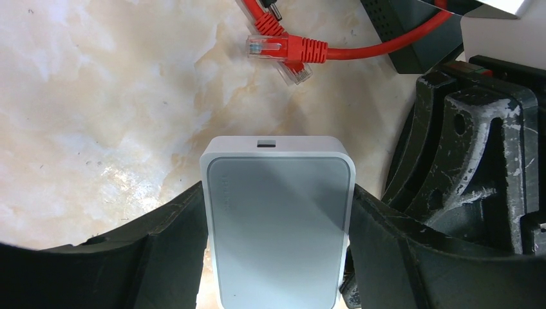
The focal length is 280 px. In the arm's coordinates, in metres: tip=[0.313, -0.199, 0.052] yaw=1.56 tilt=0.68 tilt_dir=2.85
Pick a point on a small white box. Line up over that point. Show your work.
Small white box: at (279, 178)
Where the gripper would land: (277, 190)
Offset right in the image ≈ -0.004 m
Offset up in the image ≈ 0.014 m
Image right, in the arm's axes = (cos(yaw), sin(yaw)) = (cos(1.56), sin(1.56)) = (0.011, 1.000)
Image up, in the arm's axes = (-sin(yaw), cos(yaw)) = (-1.000, 0.011)
Move = offset right × image right + offset up × image up = -0.004 × (0.011, 1.000) + 0.014 × (-1.000, 0.011) = (-0.014, -0.004) m
New position = tip + move = (0.313, -0.199) + (-0.014, -0.004) = (0.299, -0.203) m
Distance to move = √((-0.014)² + (-0.004)²) = 0.015 m
Lined up to begin with (within 0.02 m)? 0.015 < 0.02, so yes
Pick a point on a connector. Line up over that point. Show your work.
Connector: at (290, 48)
Where the gripper would land: (277, 190)
Offset right in the image ≈ 0.009 m
Offset up in the image ≈ 0.074 m
Image right, in the arm's axes = (cos(yaw), sin(yaw)) = (cos(1.56), sin(1.56)) = (0.011, 1.000)
Image up, in the arm's axes = (-sin(yaw), cos(yaw)) = (-1.000, 0.011)
Move = offset right × image right + offset up × image up = 0.009 × (0.011, 1.000) + 0.074 × (-1.000, 0.011) = (-0.074, 0.010) m
New position = tip + move = (0.313, -0.199) + (-0.074, 0.010) = (0.239, -0.189) m
Distance to move = √((-0.074)² + 0.010²) = 0.075 m
Lined up to begin with (within 0.02 m)? 0.075 ≥ 0.02, so no
